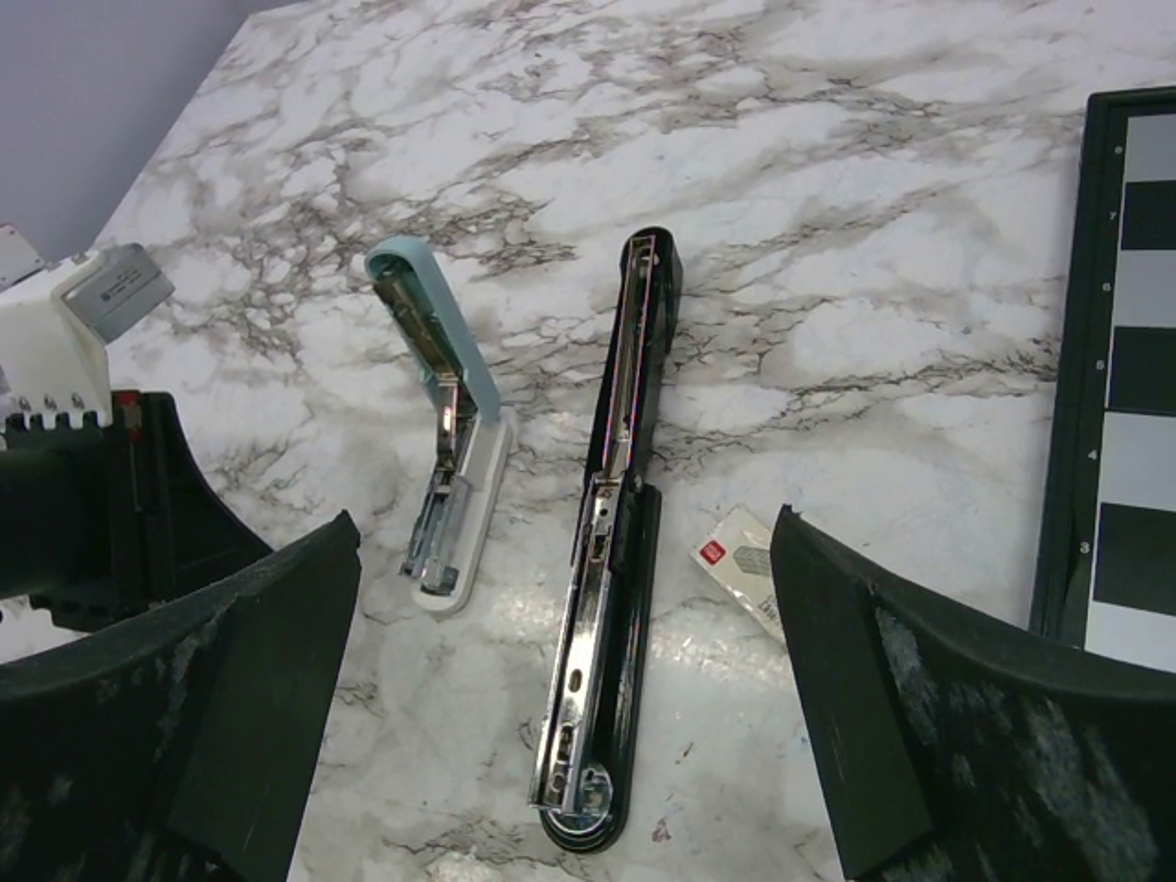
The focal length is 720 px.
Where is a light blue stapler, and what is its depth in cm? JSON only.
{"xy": [407, 276], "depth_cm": 31.2}
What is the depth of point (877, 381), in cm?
31.9
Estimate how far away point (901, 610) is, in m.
0.094
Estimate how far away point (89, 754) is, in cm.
7.0
